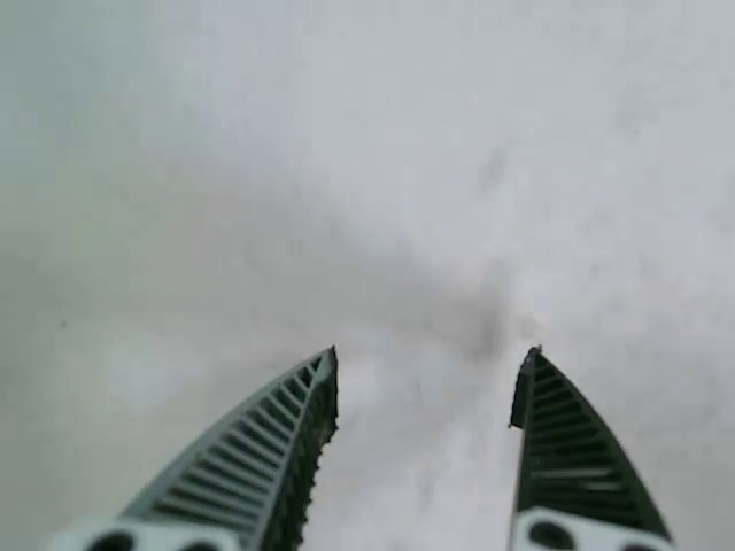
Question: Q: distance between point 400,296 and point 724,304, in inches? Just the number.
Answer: 3.1

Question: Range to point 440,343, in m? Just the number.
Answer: 0.132

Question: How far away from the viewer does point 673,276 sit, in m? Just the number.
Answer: 0.127

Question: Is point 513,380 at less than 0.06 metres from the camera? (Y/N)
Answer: N

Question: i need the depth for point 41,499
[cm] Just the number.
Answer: 14.5

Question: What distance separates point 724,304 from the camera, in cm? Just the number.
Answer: 12.8

